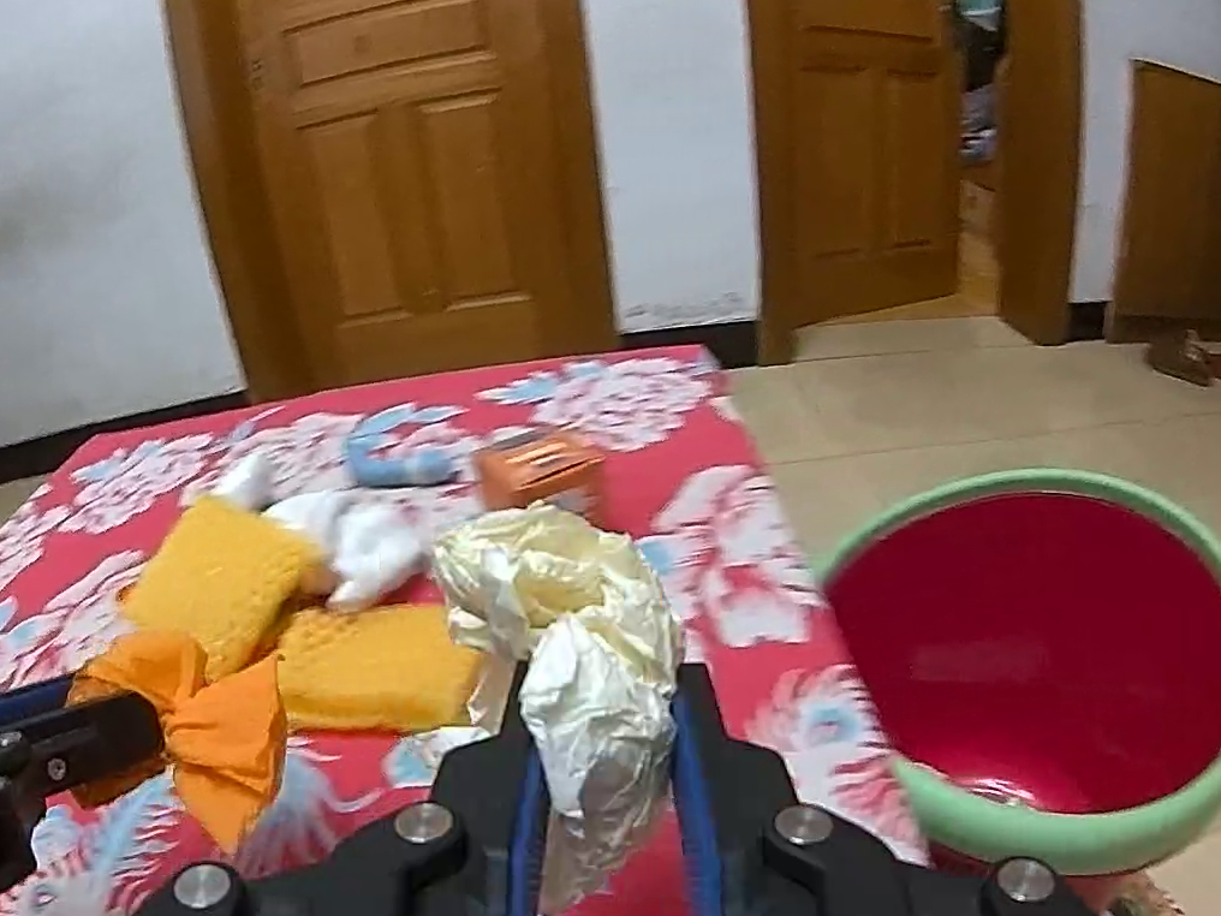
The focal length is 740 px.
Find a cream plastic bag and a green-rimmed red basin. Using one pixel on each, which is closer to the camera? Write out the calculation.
Cream plastic bag: at (534, 583), depth ≈ 11.6 cm
Green-rimmed red basin: at (1055, 642), depth ≈ 39.1 cm
Comparison: 11.6 < 39.1
Closer to the camera: cream plastic bag
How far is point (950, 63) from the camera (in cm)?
180.0
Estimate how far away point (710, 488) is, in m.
0.375
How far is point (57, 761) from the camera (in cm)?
12.1
